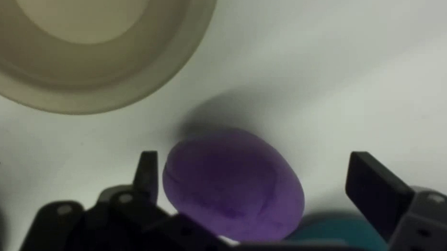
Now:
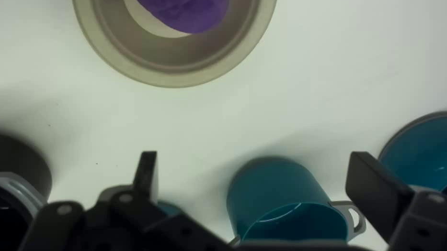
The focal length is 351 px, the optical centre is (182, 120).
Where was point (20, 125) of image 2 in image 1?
out of view
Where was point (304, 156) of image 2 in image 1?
hidden
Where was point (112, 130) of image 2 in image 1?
[87, 168]
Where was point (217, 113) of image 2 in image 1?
hidden
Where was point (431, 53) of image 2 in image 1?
out of view
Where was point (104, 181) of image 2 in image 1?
hidden
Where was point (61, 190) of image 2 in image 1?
out of view
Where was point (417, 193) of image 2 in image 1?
on the gripper
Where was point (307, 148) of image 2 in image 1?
hidden
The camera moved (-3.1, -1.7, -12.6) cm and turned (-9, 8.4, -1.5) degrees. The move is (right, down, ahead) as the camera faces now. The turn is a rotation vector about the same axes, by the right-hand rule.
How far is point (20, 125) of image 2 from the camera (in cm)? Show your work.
Same point in image 1: out of view, so can't triangulate
Depth by eye: about 35.1 cm
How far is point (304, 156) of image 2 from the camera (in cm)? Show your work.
Same point in image 1: hidden, so can't triangulate
Depth by eye: about 40.9 cm
